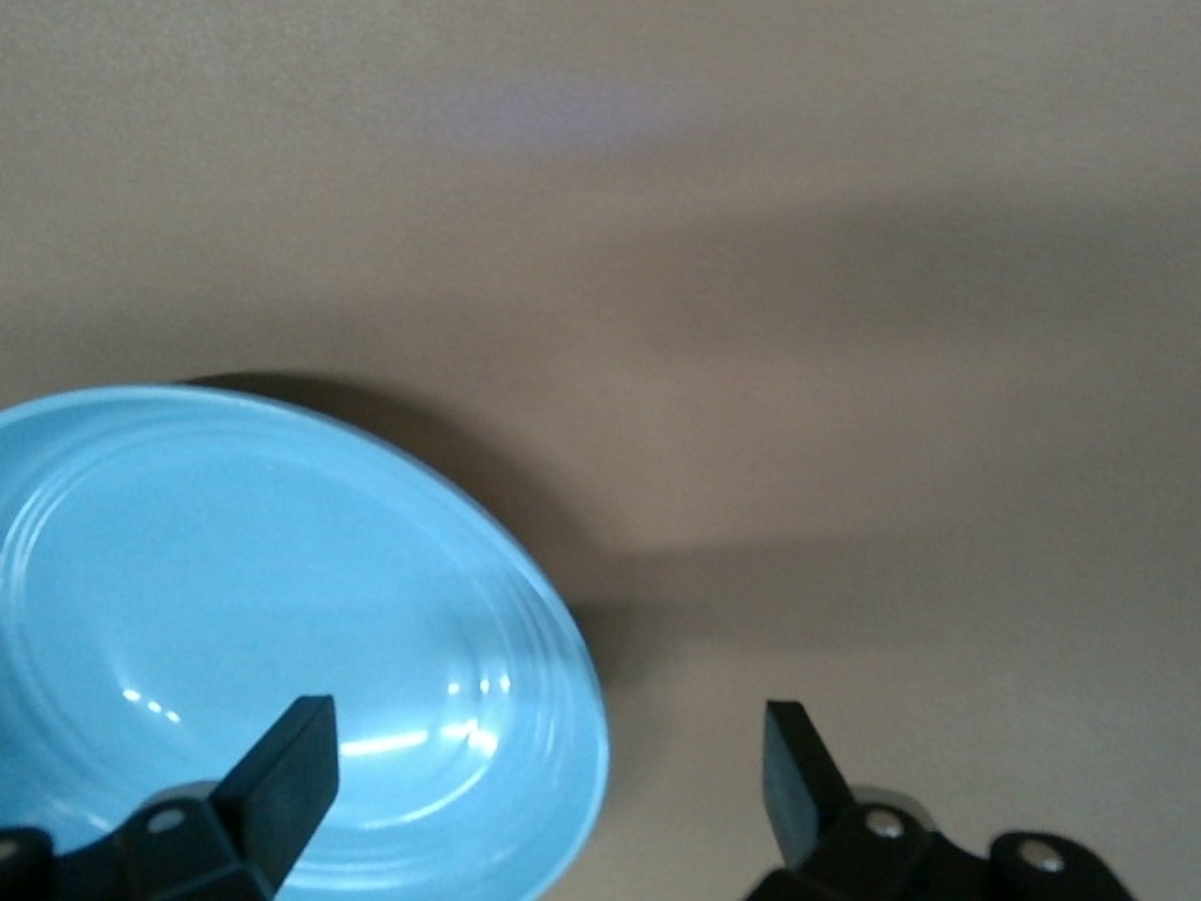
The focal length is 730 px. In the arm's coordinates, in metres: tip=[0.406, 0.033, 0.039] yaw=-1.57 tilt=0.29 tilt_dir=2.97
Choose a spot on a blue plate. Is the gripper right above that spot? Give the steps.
Blue plate: pixel (218, 554)
Spot straight below the gripper: (568, 635)
Gap right in the image: about -0.099 m
Gap up in the image: about 0.015 m
Image right, in the arm's axes = (cos(yaw), sin(yaw)) = (cos(-1.57), sin(-1.57)) = (0.001, -1.000)
Image up, in the arm's axes = (-sin(yaw), cos(yaw)) = (1.000, 0.001)
Move = gap right * image right + gap up * image up = -0.099 * (0.001, -1.000) + 0.015 * (1.000, 0.001) = (0.015, 0.099) m
New position = tip + move = (0.406, 0.033) + (0.015, 0.099) = (0.421, 0.132) m
Distance to move = sqrt(0.015^2 + 0.099^2) = 0.100 m
Lined up (within 0.02 m)? 0.100 >= 0.02, so no
